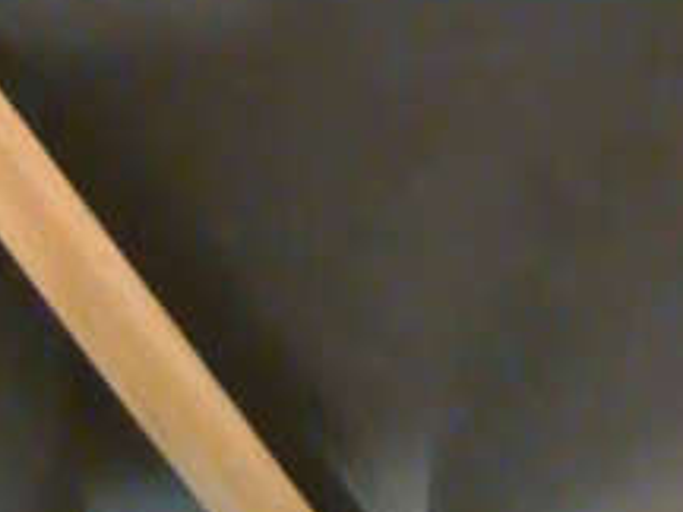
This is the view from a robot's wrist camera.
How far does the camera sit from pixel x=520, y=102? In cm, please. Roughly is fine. approx. 9cm
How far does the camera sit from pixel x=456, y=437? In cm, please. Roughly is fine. approx. 10cm
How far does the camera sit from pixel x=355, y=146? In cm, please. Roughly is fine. approx. 9cm
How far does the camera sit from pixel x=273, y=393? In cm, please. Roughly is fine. approx. 9cm
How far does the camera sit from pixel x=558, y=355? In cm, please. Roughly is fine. approx. 10cm
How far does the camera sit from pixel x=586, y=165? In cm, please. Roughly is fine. approx. 9cm
